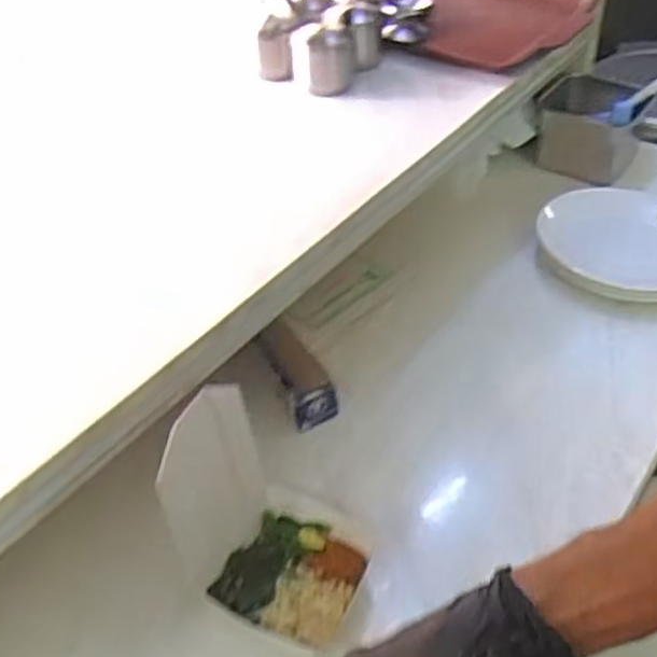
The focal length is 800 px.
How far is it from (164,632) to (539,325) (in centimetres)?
61.4

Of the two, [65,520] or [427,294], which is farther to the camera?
[427,294]

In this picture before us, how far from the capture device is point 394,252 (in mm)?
1068

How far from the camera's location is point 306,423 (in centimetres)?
86.7

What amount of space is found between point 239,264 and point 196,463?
0.68m

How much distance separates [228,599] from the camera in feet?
2.27

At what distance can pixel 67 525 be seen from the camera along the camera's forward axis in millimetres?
784

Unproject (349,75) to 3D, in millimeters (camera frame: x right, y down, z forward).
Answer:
(27, -326, 1016)

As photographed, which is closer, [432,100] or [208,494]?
[208,494]

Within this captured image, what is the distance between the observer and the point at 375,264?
1055 millimetres

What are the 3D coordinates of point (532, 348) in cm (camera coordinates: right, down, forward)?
(27.4, 2.7, 105.9)

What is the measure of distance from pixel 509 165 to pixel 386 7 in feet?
1.02

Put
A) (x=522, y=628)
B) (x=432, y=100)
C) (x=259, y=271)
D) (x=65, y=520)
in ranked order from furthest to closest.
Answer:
(x=259, y=271)
(x=432, y=100)
(x=65, y=520)
(x=522, y=628)

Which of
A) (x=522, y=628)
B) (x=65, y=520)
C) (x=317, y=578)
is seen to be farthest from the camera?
(x=65, y=520)

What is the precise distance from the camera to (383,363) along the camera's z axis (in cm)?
102.9

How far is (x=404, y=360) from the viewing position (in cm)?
103.8

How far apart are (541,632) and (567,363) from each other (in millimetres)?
712

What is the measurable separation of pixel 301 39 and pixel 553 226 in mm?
414

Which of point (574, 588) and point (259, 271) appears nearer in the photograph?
point (574, 588)

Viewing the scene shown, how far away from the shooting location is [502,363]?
1.05 m

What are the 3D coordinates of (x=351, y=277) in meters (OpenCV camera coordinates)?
(0.031, -0.068, 1.045)

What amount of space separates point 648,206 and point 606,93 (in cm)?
23.3

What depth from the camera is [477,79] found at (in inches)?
40.75
